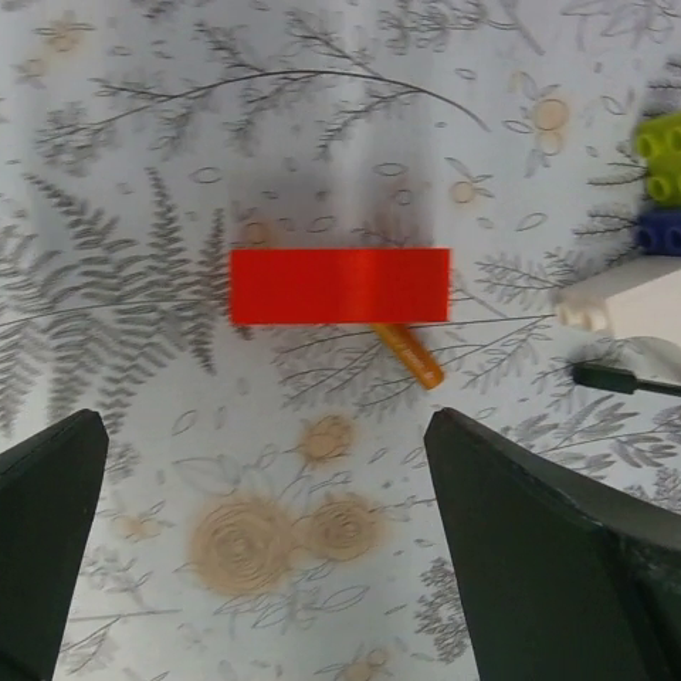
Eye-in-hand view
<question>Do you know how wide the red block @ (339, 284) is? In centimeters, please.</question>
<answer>2.5cm or so.</answer>
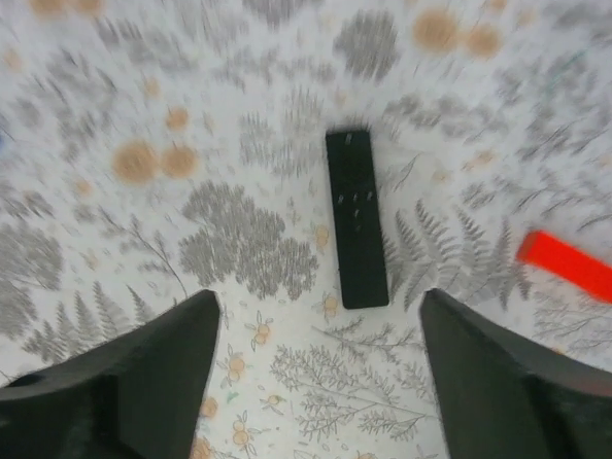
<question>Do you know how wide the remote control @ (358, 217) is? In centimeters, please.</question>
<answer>3.7cm or so.</answer>
